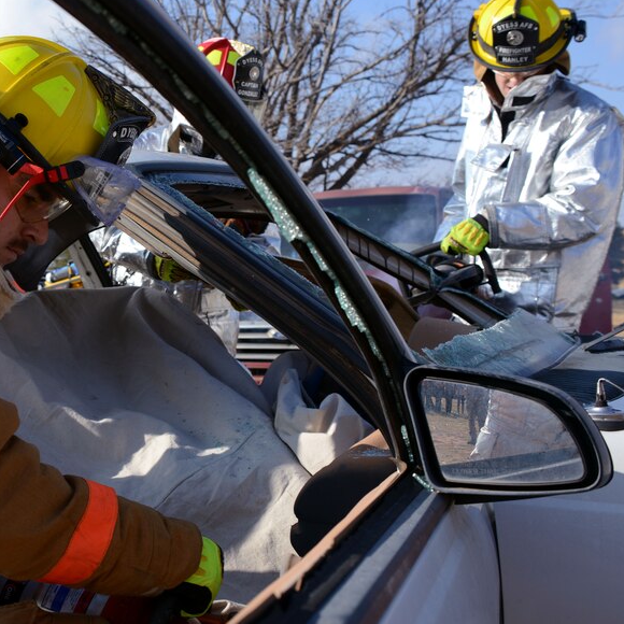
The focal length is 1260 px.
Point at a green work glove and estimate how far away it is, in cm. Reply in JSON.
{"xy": [467, 237], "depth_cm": 320.5}
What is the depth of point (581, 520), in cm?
174.8
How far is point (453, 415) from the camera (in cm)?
162.1
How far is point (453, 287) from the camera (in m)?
2.755
